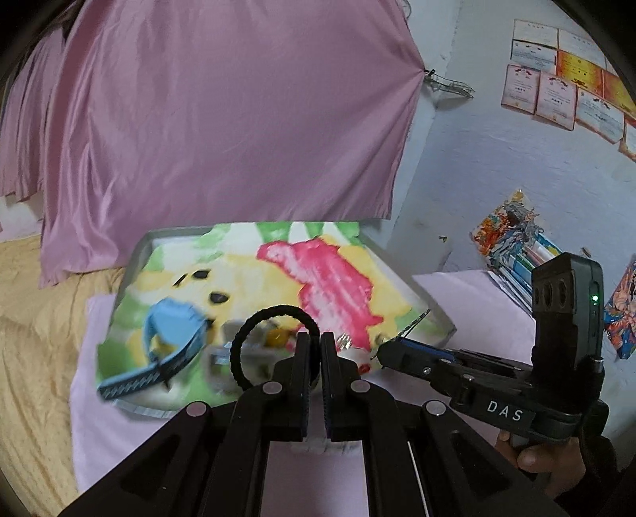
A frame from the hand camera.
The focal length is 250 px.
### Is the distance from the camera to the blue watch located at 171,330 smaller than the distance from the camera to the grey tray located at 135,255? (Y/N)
Y.

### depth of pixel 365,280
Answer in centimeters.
35.2 cm.

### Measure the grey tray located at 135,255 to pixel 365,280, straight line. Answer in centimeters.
31.3 cm.

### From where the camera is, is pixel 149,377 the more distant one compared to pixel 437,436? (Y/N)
Y.

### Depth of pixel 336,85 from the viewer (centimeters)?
76.4 cm.

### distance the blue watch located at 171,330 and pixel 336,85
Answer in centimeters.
103.0 cm.

